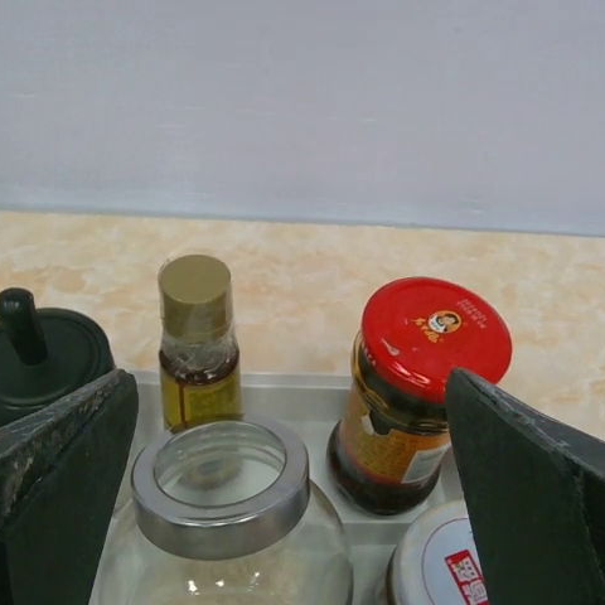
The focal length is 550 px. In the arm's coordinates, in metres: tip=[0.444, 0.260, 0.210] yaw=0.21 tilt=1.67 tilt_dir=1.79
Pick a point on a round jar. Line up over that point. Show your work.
Round jar: pixel (434, 330)
Where the gripper would land: (278, 508)
Gap right in the image ≈ 0.063 m
Gap up in the image ≈ 0.068 m
Image right, in the arm's axes = (cos(yaw), sin(yaw)) = (cos(0.21), sin(0.21)) = (0.978, 0.208)
Image up, in the arm's axes = (-sin(yaw), cos(yaw)) = (-0.208, 0.978)
Move = gap right * image right + gap up * image up = 0.063 * (0.978, 0.208) + 0.068 * (-0.208, 0.978) = (0.047, 0.080) m
New position = tip + move = (0.444, 0.260) + (0.047, 0.080) = (0.491, 0.340) m
Length of the move = sqrt(0.047^2 + 0.080^2) = 0.093 m
Lined up to begin with (within 0.02 m)? 0.093 >= 0.02, so no
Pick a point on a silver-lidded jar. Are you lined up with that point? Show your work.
Silver-lidded jar: pixel (230, 541)
Where the gripper would land: (278, 508)
Gap right in the image ≈ -0.017 m
Gap up in the image ≈ -0.011 m
Image right, in the arm's axes = (cos(yaw), sin(yaw)) = (cos(0.21), sin(0.21)) = (0.978, 0.208)
Image up, in the arm's axes = (-sin(yaw), cos(yaw)) = (-0.208, 0.978)
Move = gap right * image right + gap up * image up = -0.017 * (0.978, 0.208) + (-0.011) * (-0.208, 0.978) = (-0.014, -0.014) m
New position = tip + move = (0.444, 0.260) + (-0.014, -0.014) = (0.430, 0.246) m
Length of the move = sqrt((-0.014)^2 + (-0.014)^2) = 0.01980 m
Lined up (within 0.02 m)? 0.01980 < 0.02, so yes
